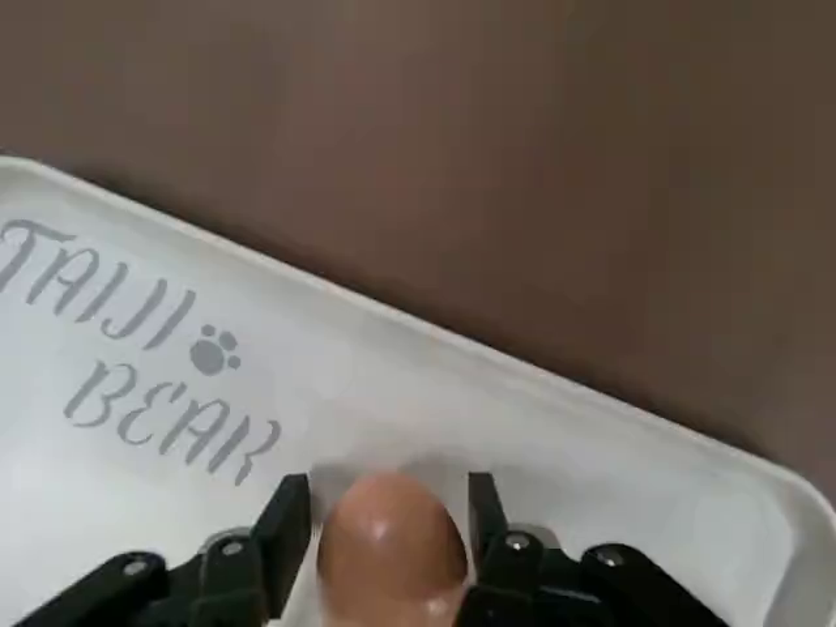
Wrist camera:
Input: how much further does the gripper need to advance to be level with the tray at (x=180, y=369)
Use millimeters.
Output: 9 millimeters
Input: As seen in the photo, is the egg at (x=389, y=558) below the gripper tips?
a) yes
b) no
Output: a
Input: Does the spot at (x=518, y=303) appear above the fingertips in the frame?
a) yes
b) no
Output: a
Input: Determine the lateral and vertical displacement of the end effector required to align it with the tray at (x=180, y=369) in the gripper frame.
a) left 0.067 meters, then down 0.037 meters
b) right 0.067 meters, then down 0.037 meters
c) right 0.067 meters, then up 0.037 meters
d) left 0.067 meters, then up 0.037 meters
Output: d
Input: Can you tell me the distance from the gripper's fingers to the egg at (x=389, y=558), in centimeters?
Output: 2.9 centimeters
